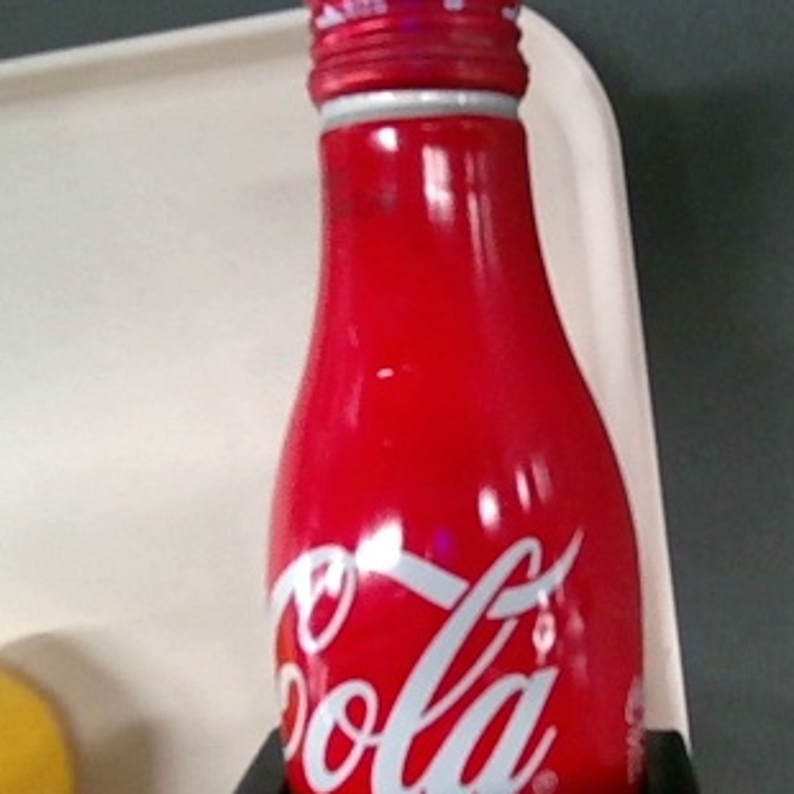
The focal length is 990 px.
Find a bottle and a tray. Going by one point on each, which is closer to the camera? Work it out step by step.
Bottle: at (454, 572), depth ≈ 11.1 cm
Tray: at (6, 295), depth ≈ 21.2 cm
Depths: 11.1 < 21.2
Closer: bottle
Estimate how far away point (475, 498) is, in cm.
11.1
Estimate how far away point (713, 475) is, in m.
0.201
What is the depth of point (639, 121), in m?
0.196
